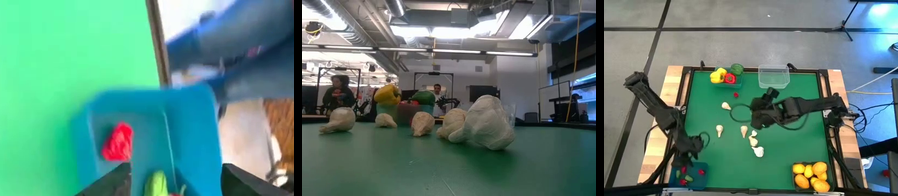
1. Which side of the fingers is the blue basket at pixel <155, 151> on, and how far over?
Left by 0.4 cm.
